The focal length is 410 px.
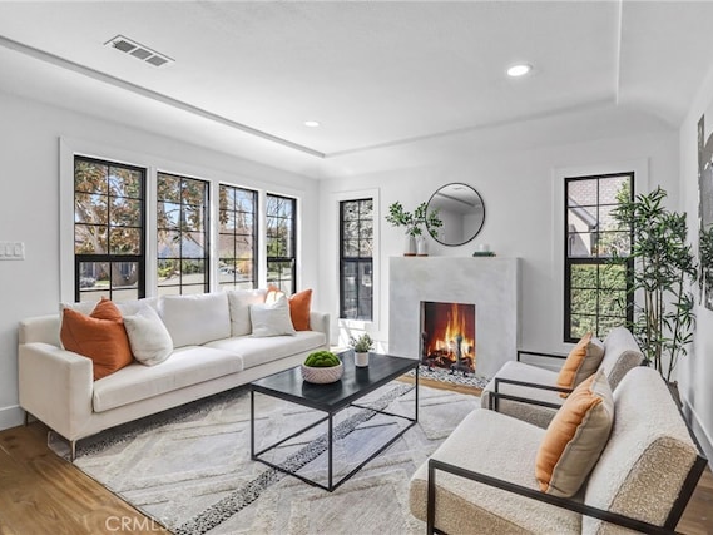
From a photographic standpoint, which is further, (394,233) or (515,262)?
(394,233)

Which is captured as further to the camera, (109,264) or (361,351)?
(109,264)

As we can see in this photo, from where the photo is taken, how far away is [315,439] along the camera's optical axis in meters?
2.88

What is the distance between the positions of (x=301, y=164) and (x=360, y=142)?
1.06m

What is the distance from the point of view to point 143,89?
328 cm

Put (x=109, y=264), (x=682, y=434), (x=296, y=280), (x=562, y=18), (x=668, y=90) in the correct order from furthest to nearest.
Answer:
1. (x=296, y=280)
2. (x=109, y=264)
3. (x=668, y=90)
4. (x=562, y=18)
5. (x=682, y=434)

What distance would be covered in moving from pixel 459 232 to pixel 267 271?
8.16 ft

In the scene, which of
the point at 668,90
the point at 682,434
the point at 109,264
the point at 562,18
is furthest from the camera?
the point at 109,264

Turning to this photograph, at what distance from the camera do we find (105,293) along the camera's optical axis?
3818mm

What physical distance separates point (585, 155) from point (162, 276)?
4.48 metres

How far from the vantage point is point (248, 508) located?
2.12 m

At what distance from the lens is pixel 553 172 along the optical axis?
4.28 m

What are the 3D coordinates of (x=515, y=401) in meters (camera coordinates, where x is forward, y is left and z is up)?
(2.30, -0.90, -0.75)

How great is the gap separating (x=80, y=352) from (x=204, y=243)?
1.94m

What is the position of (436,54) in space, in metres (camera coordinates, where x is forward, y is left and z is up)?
(2.71, -0.53, 1.41)

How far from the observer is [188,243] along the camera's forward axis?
4473 millimetres

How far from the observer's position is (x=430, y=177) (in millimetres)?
5089

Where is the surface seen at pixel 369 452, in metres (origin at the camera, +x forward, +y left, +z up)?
(2.66, -0.08, -1.20)

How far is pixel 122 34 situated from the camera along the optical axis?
2488mm

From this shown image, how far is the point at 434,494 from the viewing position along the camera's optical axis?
1546 mm

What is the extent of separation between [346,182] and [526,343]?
3.16m

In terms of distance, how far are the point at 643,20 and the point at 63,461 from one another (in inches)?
166

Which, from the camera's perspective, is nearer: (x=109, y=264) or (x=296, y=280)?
(x=109, y=264)
